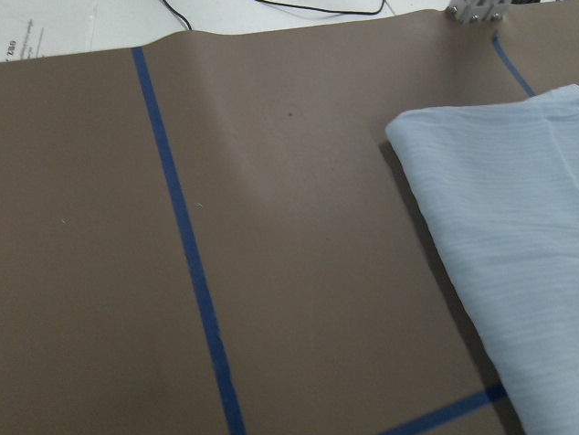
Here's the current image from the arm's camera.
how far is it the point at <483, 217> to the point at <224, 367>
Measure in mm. approximately 250 millimeters
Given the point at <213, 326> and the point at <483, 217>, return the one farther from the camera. the point at <483, 217>
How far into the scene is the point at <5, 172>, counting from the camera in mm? approximately 295 millimeters
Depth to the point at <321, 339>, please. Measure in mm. approximately 292 millimeters
